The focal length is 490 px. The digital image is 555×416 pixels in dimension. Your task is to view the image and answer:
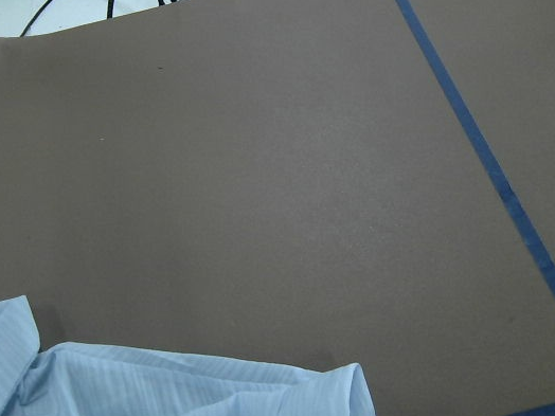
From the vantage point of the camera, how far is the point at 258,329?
297 millimetres

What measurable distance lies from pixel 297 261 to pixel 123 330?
11.8 cm

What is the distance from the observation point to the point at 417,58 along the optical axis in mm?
393

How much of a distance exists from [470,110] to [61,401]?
0.336 metres

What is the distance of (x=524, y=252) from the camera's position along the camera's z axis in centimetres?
30.7

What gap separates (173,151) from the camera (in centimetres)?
37.0

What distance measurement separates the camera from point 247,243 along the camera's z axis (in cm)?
32.6

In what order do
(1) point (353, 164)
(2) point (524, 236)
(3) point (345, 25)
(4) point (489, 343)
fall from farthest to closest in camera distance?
1. (3) point (345, 25)
2. (1) point (353, 164)
3. (2) point (524, 236)
4. (4) point (489, 343)

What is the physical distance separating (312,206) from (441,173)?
9.1cm

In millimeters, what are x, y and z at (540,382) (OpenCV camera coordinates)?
(142, 95, 270)

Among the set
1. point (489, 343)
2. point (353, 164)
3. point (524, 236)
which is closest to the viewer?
point (489, 343)

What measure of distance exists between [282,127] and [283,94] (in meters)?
0.033

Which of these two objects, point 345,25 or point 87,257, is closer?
point 87,257

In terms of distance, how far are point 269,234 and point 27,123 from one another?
230mm

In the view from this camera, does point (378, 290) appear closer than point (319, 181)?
Yes

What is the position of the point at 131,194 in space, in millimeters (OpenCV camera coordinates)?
(-106, -10, 354)

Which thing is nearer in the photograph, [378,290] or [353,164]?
[378,290]

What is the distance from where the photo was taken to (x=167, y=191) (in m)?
0.352

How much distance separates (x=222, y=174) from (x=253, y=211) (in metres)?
0.040

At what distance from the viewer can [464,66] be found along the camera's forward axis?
385mm

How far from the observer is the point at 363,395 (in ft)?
0.858

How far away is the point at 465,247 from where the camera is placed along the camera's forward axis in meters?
0.312

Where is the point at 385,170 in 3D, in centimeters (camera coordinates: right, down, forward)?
(7.5, -2.6, 34.5)
